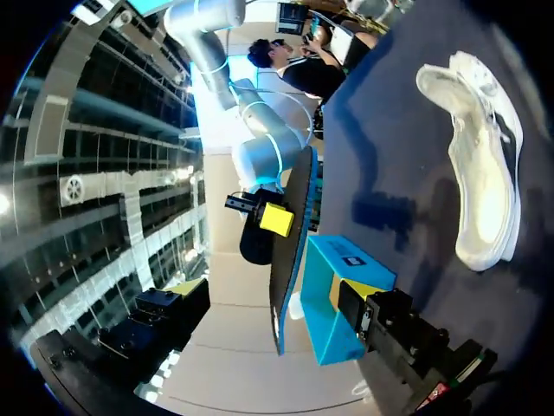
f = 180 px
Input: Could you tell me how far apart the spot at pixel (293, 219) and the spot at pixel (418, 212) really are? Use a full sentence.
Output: distance from the spot at pixel (293, 219) to the spot at pixel (418, 212) is roughly 12 in
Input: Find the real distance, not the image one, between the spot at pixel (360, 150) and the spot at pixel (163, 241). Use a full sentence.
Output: Measured in 3D, the distance from the spot at pixel (360, 150) to the spot at pixel (163, 241) is 257 in.
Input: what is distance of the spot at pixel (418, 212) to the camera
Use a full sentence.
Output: From where the picture was taken, the spot at pixel (418, 212) is about 11 in away.
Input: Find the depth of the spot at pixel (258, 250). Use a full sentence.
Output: The distance from the camera to the spot at pixel (258, 250) comes out to 11 in.
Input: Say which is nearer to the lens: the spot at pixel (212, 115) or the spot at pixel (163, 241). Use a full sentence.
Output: The nearer to the camera, of the spot at pixel (212, 115) and the spot at pixel (163, 241), is the spot at pixel (212, 115).
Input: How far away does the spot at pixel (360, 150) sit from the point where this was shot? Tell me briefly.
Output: The spot at pixel (360, 150) sits 21 in from the camera.
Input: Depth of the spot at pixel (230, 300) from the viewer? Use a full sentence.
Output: The range from the camera to the spot at pixel (230, 300) is 90 in.
